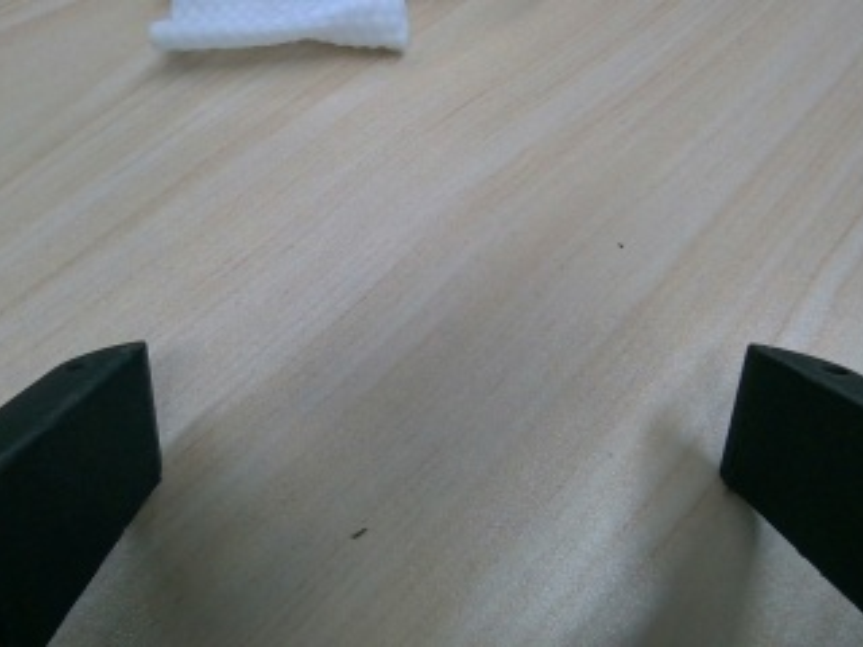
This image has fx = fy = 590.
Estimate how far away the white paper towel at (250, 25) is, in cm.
13.3
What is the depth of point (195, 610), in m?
0.09
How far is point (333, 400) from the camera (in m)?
0.10
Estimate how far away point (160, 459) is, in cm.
9.6
